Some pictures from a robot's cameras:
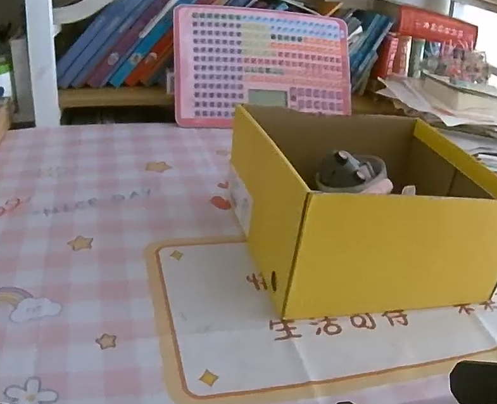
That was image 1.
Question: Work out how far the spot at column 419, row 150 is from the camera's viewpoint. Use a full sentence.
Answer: The spot at column 419, row 150 appears at a camera distance of 22.0 in.

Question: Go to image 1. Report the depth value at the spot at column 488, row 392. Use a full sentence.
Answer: Seen from the camera, the spot at column 488, row 392 lies at a depth of 6.2 in.

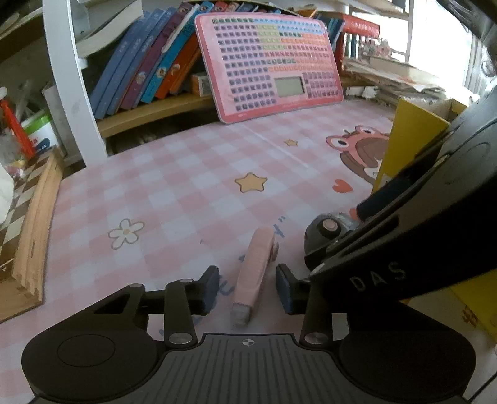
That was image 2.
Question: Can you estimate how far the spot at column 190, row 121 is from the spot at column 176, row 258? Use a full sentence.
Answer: The distance of the spot at column 176, row 258 from the spot at column 190, row 121 is about 12.0 in.

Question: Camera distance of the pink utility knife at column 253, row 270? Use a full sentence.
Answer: From where the picture was taken, the pink utility knife at column 253, row 270 is about 5.5 in away.

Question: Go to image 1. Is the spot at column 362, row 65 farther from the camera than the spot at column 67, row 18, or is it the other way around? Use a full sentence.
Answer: Checking the spot at column 362, row 65 against the spot at column 67, row 18, the farther from the camera turns out to be the spot at column 362, row 65.

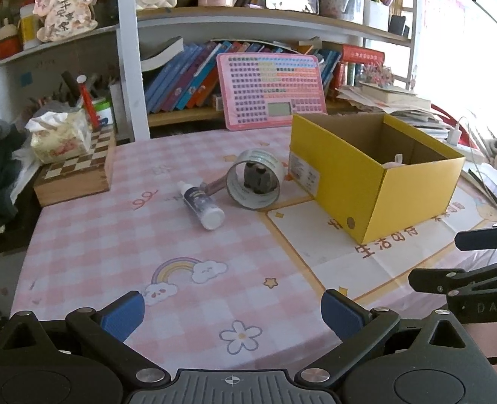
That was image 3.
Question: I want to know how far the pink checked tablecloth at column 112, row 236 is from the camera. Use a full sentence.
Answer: Along the camera's viewing axis, the pink checked tablecloth at column 112, row 236 is 14.1 in out.

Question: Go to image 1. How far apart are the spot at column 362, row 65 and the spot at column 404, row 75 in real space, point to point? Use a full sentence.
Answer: The distance separating the spot at column 362, row 65 and the spot at column 404, row 75 is roughly 5.9 in.

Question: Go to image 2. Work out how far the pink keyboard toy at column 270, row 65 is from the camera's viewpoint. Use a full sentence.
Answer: The pink keyboard toy at column 270, row 65 lies at roughly 14.3 in from the camera.

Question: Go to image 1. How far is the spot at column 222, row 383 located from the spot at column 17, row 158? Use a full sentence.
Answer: The spot at column 17, row 158 lies at a distance from the spot at column 222, row 383 of about 18.7 in.

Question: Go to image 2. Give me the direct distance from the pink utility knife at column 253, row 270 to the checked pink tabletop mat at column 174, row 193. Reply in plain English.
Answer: Straight-line distance, the pink utility knife at column 253, row 270 to the checked pink tabletop mat at column 174, row 193: 5.6 in.

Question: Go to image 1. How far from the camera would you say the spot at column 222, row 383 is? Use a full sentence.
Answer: The camera sees the spot at column 222, row 383 at a depth of 12.3 in.

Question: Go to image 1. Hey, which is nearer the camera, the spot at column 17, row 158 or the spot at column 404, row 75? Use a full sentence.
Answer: Weighing the spot at column 17, row 158 against the spot at column 404, row 75 for camera distance, the nearer is the spot at column 17, row 158.

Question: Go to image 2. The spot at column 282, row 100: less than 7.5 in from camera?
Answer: No

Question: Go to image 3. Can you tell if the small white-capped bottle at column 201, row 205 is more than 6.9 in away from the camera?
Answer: Yes

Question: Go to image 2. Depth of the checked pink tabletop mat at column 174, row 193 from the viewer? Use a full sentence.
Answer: The distance between the camera and the checked pink tabletop mat at column 174, row 193 comes out to 9.4 in.

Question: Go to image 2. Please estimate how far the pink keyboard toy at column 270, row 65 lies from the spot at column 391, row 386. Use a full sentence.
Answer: From the pink keyboard toy at column 270, row 65 to the spot at column 391, row 386 it is 17.9 in.

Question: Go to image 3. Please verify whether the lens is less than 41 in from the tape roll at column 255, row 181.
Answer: Yes

